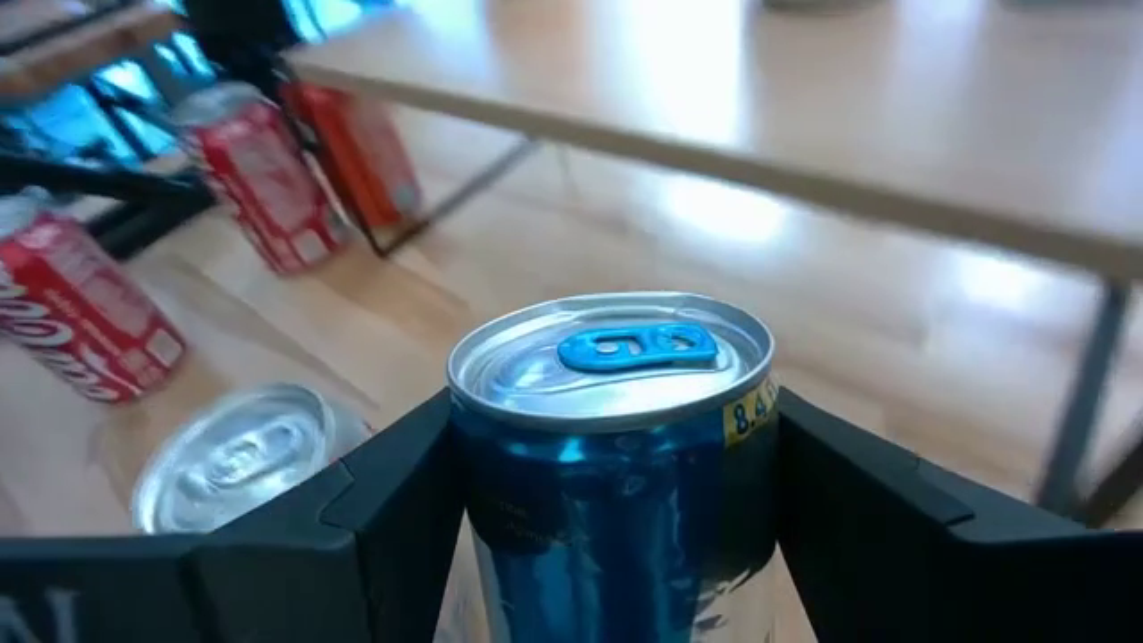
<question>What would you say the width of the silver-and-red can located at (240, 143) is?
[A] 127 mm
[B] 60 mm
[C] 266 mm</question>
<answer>[B] 60 mm</answer>
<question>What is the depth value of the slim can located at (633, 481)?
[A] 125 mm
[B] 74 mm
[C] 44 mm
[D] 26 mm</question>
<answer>[B] 74 mm</answer>
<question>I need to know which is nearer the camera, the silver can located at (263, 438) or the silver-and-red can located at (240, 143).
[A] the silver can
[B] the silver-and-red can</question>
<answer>[A] the silver can</answer>
